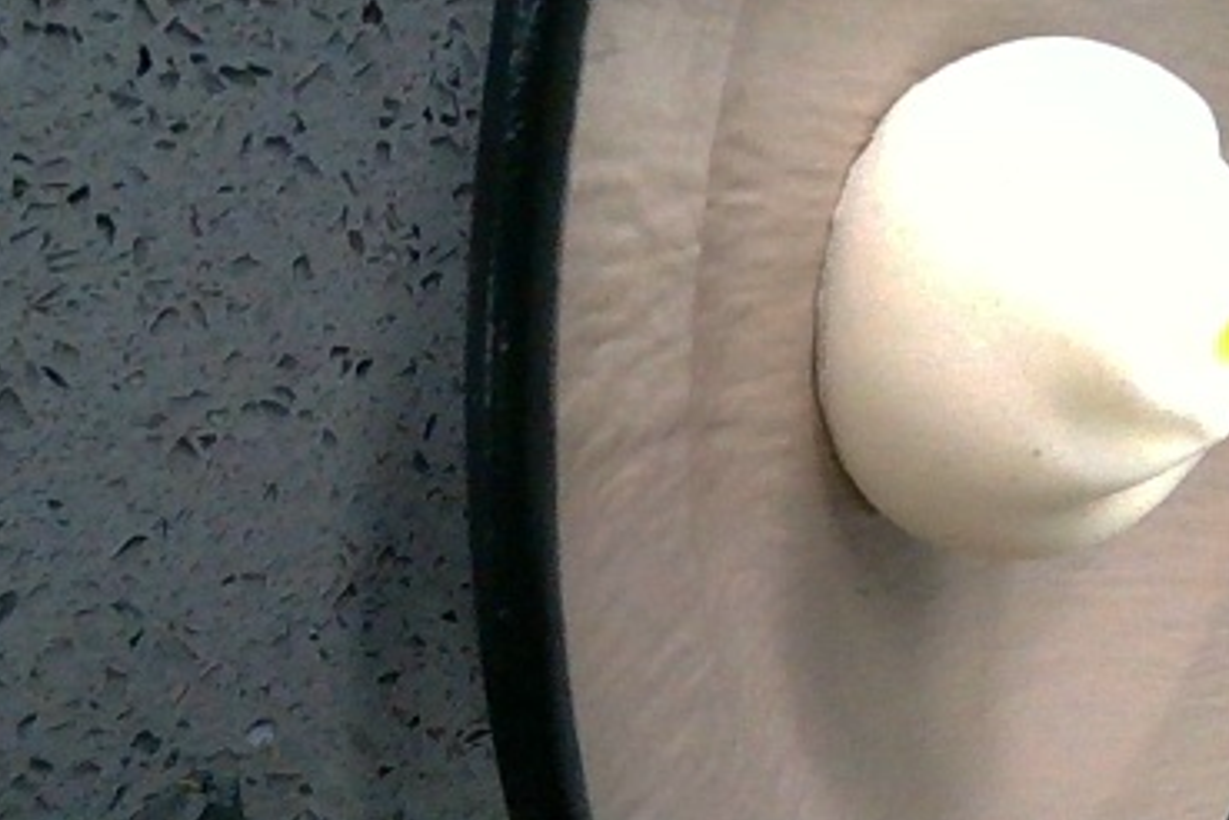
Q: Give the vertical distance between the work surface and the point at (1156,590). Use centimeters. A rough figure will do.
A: It's 3 cm up.
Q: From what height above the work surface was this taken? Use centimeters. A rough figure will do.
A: It's 10 cm up.
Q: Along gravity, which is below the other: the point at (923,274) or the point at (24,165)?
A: The point at (24,165) is lower.
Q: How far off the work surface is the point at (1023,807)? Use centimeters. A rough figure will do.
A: It's 3 cm up.
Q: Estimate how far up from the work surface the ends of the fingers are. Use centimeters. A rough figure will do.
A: The drop is 5 cm.
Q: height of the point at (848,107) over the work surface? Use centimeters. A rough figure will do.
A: Its height is 2 cm.
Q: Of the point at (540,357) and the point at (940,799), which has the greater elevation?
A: It's the point at (540,357).
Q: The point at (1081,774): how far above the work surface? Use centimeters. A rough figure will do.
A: It's 3 cm up.
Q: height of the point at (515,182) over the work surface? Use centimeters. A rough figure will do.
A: Its height is 5 cm.
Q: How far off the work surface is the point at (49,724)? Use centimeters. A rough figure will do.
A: It's 0 cm up.
